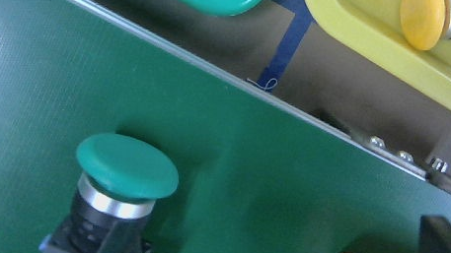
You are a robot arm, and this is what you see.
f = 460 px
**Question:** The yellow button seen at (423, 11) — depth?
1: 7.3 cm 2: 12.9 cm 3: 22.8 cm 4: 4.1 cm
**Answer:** 3

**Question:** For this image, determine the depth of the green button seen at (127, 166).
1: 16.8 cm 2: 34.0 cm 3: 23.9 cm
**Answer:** 1

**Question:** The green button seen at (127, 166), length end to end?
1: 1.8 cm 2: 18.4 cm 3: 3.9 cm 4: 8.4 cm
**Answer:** 3

